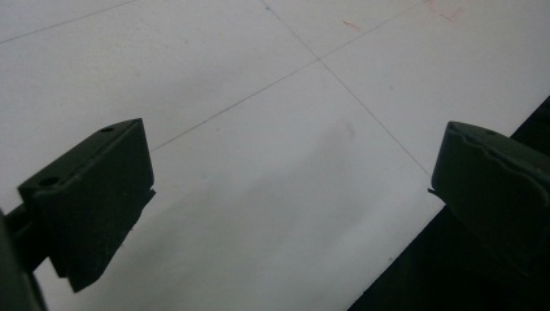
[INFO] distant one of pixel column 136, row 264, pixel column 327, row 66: pixel column 327, row 66
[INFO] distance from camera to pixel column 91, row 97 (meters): 0.14
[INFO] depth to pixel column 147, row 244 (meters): 0.11
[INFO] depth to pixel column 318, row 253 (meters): 0.12
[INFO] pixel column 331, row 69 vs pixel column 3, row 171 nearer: pixel column 3, row 171
